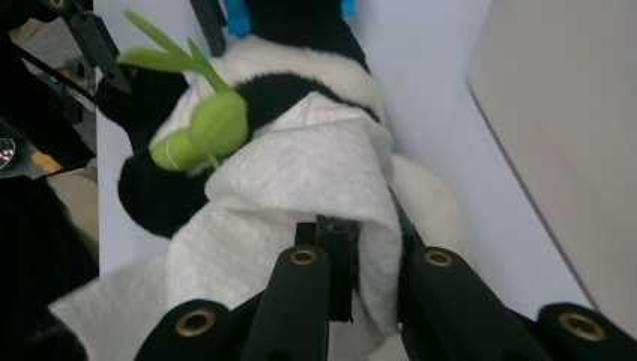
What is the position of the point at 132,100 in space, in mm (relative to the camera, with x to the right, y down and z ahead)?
(-99, -43, 173)

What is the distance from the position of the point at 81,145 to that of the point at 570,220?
64.8 cm

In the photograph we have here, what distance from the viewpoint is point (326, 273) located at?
66mm

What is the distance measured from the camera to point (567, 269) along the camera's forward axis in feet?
0.66

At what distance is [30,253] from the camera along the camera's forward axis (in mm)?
302

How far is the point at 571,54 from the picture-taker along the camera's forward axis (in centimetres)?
15.1

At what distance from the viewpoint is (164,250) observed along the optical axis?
0.773 ft

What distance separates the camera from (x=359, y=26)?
30.6 cm

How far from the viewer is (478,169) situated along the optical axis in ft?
0.77

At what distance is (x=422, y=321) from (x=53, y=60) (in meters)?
1.74

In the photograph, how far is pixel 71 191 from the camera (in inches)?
14.33

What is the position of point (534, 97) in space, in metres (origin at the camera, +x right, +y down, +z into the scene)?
(0.123, -0.048, 0.185)

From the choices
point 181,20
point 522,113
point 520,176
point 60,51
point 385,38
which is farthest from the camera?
point 60,51

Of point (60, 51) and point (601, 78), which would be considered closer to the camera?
point (601, 78)

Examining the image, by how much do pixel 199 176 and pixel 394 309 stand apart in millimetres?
118

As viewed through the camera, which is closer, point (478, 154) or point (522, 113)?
point (522, 113)

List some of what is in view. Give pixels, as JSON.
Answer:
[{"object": "white paper tissue", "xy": [301, 181]}]

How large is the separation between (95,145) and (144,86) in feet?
3.79
